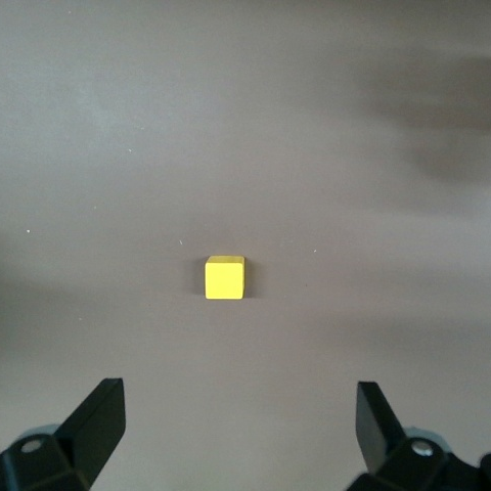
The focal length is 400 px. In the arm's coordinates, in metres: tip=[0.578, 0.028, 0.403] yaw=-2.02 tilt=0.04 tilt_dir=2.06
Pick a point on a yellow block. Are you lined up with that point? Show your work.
Yellow block: at (226, 276)
Spot straight below the gripper: (267, 246)
Error right in the picture: about -0.052 m
Error up in the picture: about -0.032 m
Picture right, in the arm's axes = (cos(yaw), sin(yaw)) = (cos(-2.02), sin(-2.02)) = (-0.434, -0.901)
Picture up, in the arm's axes = (-sin(yaw), cos(yaw)) = (0.901, -0.434)
Move = error right * picture right + error up * picture up = -0.052 * (-0.434, -0.901) + (-0.032) * (0.901, -0.434) = (-0.006, 0.061) m
New position = tip + move = (0.578, 0.028) + (-0.006, 0.061) = (0.572, 0.089) m
Length of the move = sqrt((-0.006)^2 + 0.061^2) = 0.061 m
Lined up (within 0.02 m)? 0.061 >= 0.02, so no
